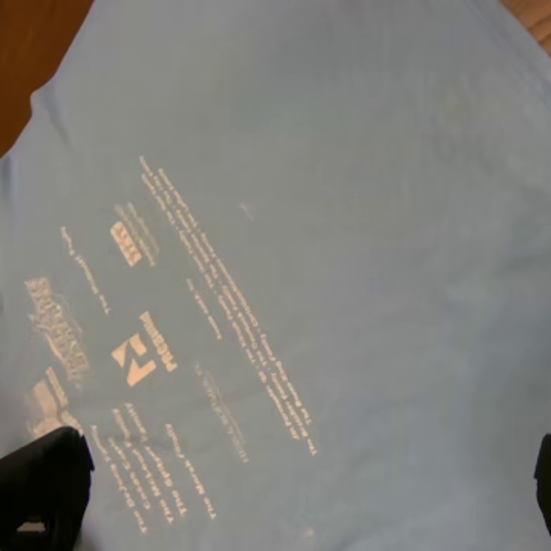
the cloth @ (319, 265) axial distance ahead of gripper ... 23.6 cm
the cloth @ (319, 265) sideways correction ... 0.3 cm to the right
